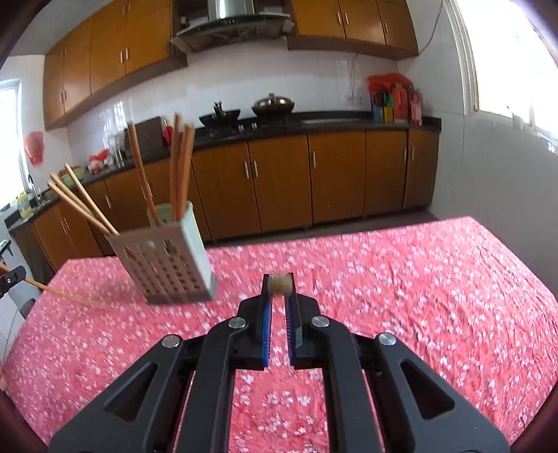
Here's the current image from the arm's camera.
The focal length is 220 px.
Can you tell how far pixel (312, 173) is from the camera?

1.40 metres

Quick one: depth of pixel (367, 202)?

1.56 metres

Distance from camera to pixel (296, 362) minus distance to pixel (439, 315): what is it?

-0.16 metres

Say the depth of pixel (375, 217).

1.70 metres

